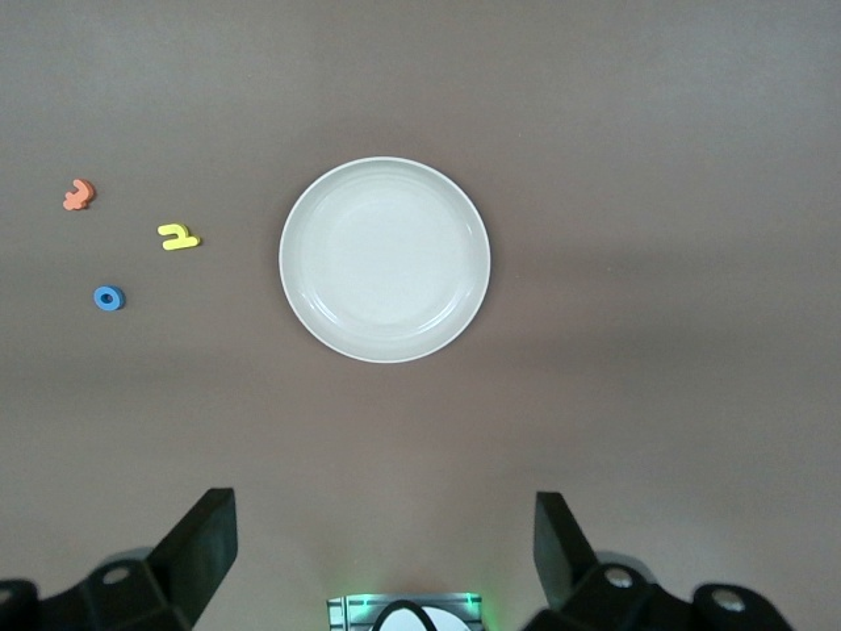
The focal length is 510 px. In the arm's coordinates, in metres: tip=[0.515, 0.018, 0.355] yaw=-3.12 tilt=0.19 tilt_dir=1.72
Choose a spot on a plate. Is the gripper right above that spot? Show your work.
Plate: at (384, 257)
Where the gripper would land: (400, 270)
Gap right in the image ≈ -0.015 m
Gap up in the image ≈ 0.014 m
Image right, in the arm's axes = (cos(yaw), sin(yaw)) = (cos(-3.12), sin(-3.12)) = (-1.000, -0.022)
Image up, in the arm's axes = (-sin(yaw), cos(yaw)) = (0.022, -1.000)
Move = gap right * image right + gap up * image up = -0.015 * (-1.000, -0.022) + 0.014 * (0.022, -1.000) = (0.015, -0.014) m
Target = tip + move = (0.515, 0.018) + (0.015, -0.014) = (0.530, 0.004) m
Distance to move = sqrt(0.015^2 + (-0.014)^2) = 0.021 m
Lined up (within 0.02 m)? 0.021 >= 0.02, so no
